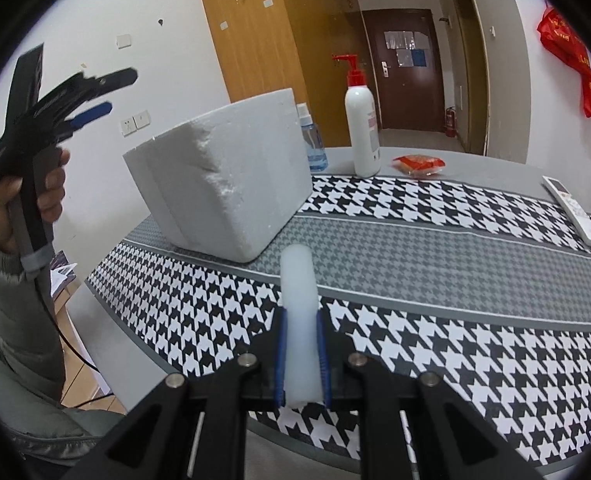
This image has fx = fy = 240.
Which one is deeper in the image, the spot at pixel (428, 217) or the spot at pixel (144, 346)?
The spot at pixel (428, 217).

Can you see whether the spot at pixel (356, 208) or the spot at pixel (307, 141) is farther from the camera?
The spot at pixel (307, 141).

How far off is the spot at pixel (362, 240) from whoever took this picture in inches? A rough figure will do.
10 inches.

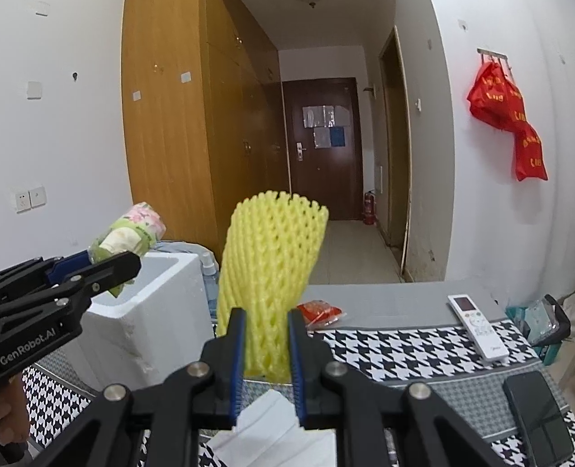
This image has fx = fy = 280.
Which one is deeper in the image, the spot at pixel (175, 300) or the spot at pixel (399, 156)?
The spot at pixel (399, 156).

Can you see whether the spot at pixel (77, 406) or the spot at pixel (225, 77) is farther from the camera?
The spot at pixel (225, 77).

How far off is the spot at pixel (430, 222) from whoever took this picture in inches? A rough figure will do.
61 inches.

